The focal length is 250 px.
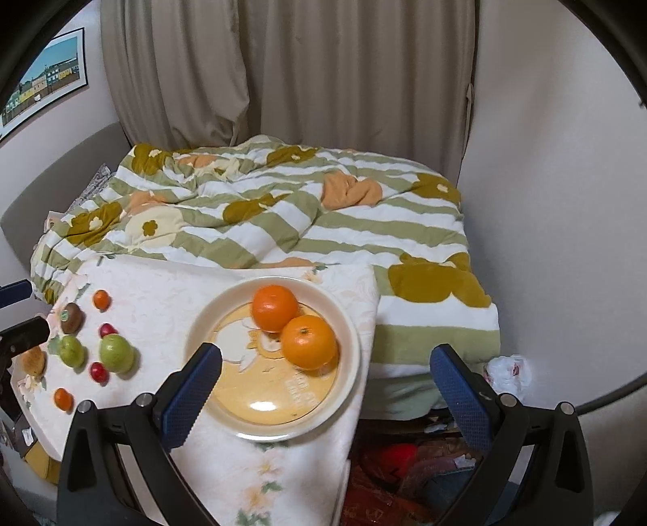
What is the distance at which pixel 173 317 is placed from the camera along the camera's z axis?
12.20 inches

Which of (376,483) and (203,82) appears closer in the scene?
(376,483)

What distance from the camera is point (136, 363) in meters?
0.26

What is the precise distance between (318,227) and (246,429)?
62.4cm

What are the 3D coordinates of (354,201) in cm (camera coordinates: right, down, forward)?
(10.3, -25.0, 80.1)

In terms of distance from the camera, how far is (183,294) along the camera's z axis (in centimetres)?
33.7

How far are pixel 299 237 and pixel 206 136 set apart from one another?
1.03 m

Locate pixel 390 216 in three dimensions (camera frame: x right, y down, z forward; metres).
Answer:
(0.210, -0.189, 0.750)

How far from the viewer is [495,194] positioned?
2.332 feet

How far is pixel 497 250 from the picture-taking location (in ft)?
2.30

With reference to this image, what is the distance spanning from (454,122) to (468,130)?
3.59 inches

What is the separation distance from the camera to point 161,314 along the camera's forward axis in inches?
12.28

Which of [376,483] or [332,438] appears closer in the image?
[332,438]

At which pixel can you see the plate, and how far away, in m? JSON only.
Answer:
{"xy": [210, 320], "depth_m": 0.288}

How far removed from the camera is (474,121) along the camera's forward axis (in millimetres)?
804

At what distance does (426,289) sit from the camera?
45.9 cm

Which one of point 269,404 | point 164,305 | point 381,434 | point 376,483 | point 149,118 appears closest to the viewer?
point 269,404

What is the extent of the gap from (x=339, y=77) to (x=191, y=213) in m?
0.94
